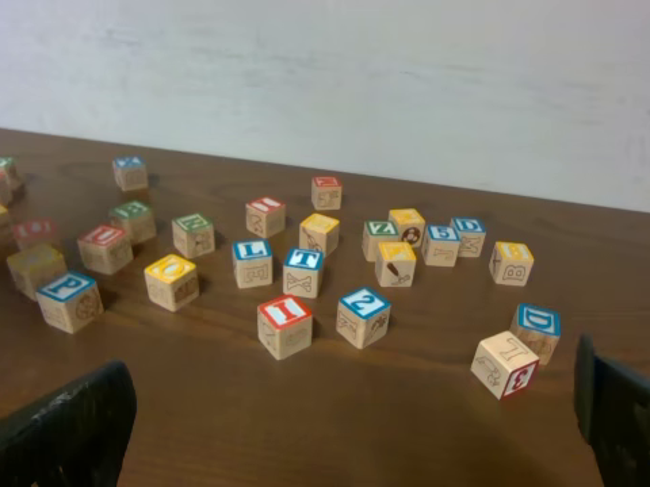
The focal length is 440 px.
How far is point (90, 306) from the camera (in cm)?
32.9
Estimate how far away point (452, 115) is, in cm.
56.9
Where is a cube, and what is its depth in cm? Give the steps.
Pixel: (504, 369)
Opposite edges: (481, 341), (526, 386)
Span in pixels = sqrt((526 - 481)^2 + (386 - 341)^2) = 64 px
Actual span ≈ 4.5 cm
Depth = focal length * actual span / span in pixels = 440 * 4.5 / 64 = 30.9 cm
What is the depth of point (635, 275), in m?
0.462
